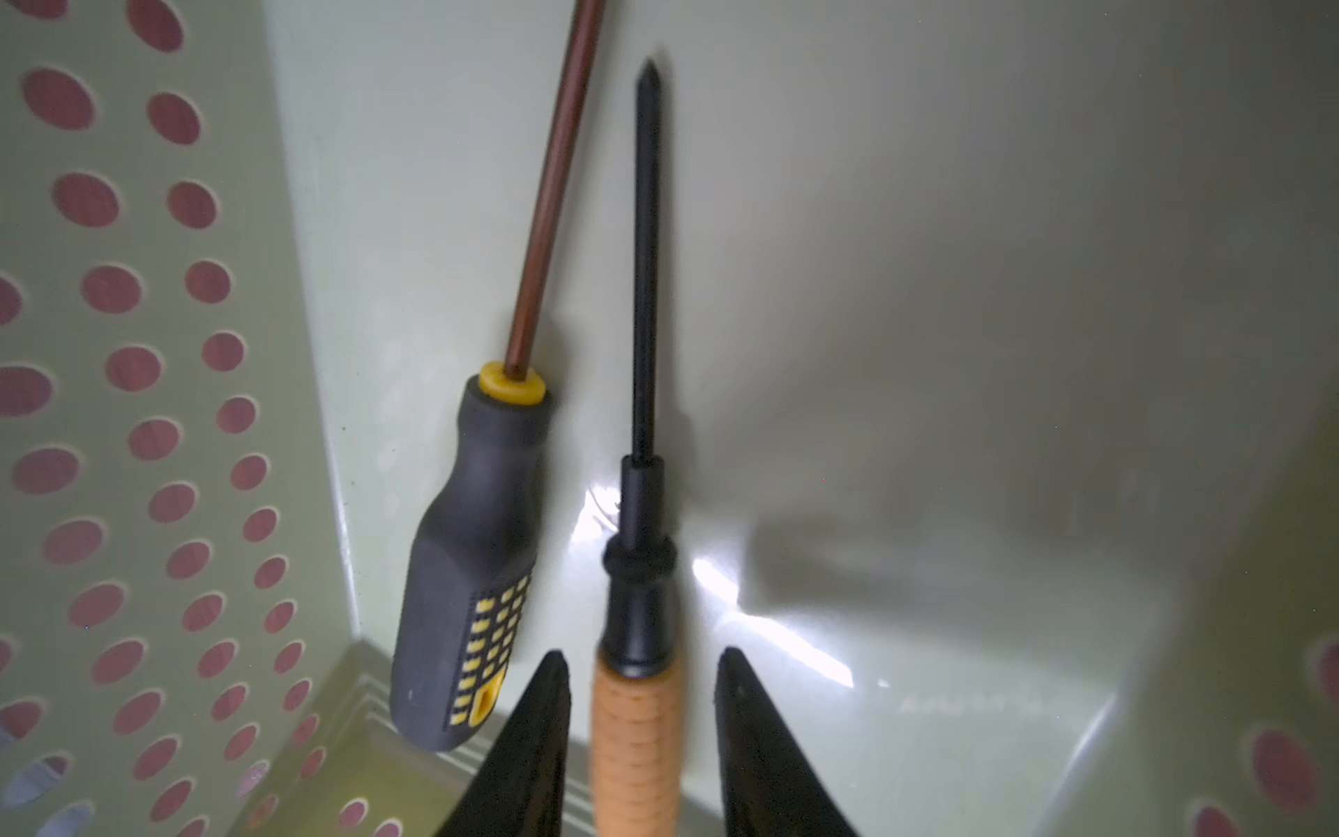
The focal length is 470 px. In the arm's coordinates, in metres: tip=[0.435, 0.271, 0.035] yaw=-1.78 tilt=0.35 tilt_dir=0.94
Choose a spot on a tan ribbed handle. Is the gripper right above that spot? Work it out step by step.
Tan ribbed handle: pixel (639, 725)
Going straight down, the gripper lands at: (665, 654)
Offset right in the image ≈ -0.005 m
Offset up in the image ≈ -0.015 m
Image right, in the arm's axes = (cos(yaw), sin(yaw)) = (cos(-1.78), sin(-1.78)) = (-0.208, -0.978)
Image up, in the arm's axes = (-sin(yaw), cos(yaw)) = (0.978, -0.208)
Move = offset right × image right + offset up × image up = -0.005 × (-0.208, -0.978) + (-0.015) × (0.978, -0.208) = (-0.014, 0.008) m
Target = tip + move = (0.435, 0.271) + (-0.014, 0.008) = (0.421, 0.279) m
Length of the move = √((-0.014)² + 0.008²) = 0.016 m
Lined up (within 0.02 m)? 0.016 < 0.02, so yes
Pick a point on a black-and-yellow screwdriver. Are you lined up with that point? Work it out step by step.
Black-and-yellow screwdriver: pixel (471, 580)
Going straight down, the gripper lands at: (665, 654)
Offset right in the image ≈ -0.043 m
Offset up in the image ≈ 0.012 m
Image right, in the arm's axes = (cos(yaw), sin(yaw)) = (cos(-1.78), sin(-1.78)) = (-0.208, -0.978)
Image up, in the arm's axes = (-sin(yaw), cos(yaw)) = (0.978, -0.208)
Move = offset right × image right + offset up × image up = -0.043 × (-0.208, -0.978) + 0.012 × (0.978, -0.208) = (0.021, 0.040) m
Target = tip + move = (0.435, 0.271) + (0.021, 0.040) = (0.456, 0.311) m
Length of the move = √(0.021² + 0.040²) = 0.045 m
Lined up (within 0.02 m)? 0.045 ≥ 0.02, so no
